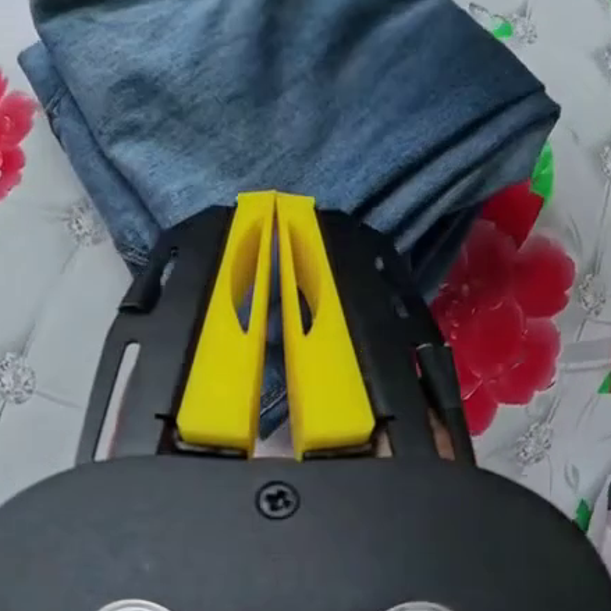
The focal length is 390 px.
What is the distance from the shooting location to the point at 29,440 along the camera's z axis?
213mm

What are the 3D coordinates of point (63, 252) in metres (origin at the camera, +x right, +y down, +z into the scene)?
(-0.150, -0.025, 0.214)

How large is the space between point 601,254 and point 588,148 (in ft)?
0.29

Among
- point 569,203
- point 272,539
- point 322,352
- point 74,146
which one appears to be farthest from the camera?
point 569,203

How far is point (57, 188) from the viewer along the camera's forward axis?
8.37 inches

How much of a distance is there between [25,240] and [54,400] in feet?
0.34

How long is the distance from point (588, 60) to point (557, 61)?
0.156 feet

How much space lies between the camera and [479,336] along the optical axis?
0.24m

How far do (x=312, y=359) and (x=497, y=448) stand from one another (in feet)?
0.76

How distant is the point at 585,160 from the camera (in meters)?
0.26

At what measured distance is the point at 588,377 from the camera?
0.848 ft

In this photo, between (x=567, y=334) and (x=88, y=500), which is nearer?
(x=88, y=500)

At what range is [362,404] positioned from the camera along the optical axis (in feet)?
0.24

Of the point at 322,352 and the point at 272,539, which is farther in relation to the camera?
the point at 322,352

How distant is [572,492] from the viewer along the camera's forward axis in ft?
0.86

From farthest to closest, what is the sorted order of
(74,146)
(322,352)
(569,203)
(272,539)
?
1. (569,203)
2. (74,146)
3. (322,352)
4. (272,539)

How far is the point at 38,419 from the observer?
214 mm

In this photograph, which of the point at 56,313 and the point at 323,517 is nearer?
the point at 323,517

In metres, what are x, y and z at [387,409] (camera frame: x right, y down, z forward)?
(0.015, 0.020, 0.073)

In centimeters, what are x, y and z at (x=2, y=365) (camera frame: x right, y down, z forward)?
(-19.2, 5.1, 21.0)

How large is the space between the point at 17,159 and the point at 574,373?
423 mm

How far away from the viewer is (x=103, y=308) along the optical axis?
0.22 metres

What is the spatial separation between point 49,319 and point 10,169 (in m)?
0.11
